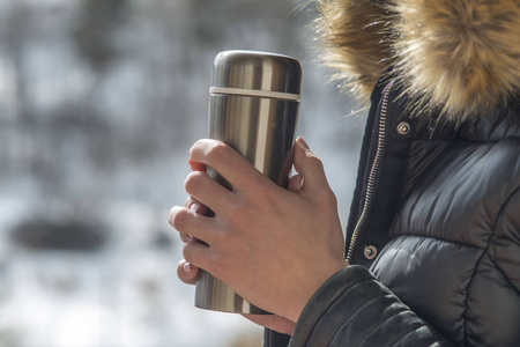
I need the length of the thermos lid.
2.7 inches.

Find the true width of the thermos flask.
2.6 inches.

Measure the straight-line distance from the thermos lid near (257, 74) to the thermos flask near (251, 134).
1.8 inches.

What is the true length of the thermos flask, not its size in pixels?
7.9 inches.

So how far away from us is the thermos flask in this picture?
28.2 inches.

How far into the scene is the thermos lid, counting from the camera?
27.8 inches.

